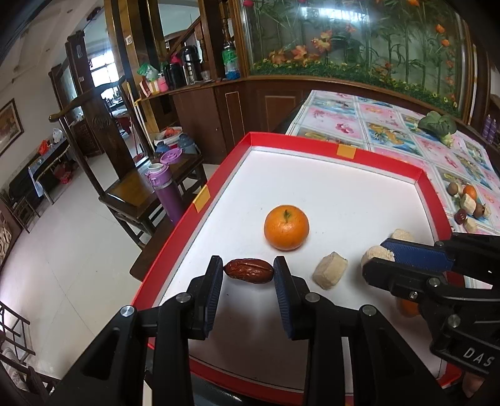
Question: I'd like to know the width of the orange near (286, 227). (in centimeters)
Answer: approximately 3.5 centimeters

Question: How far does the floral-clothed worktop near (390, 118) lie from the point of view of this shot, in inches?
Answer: approximately 15.4 inches

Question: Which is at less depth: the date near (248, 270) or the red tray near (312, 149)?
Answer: the date

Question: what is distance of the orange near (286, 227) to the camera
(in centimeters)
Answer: approximately 13.4 centimeters

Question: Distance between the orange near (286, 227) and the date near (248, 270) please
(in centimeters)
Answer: approximately 4.2 centimeters

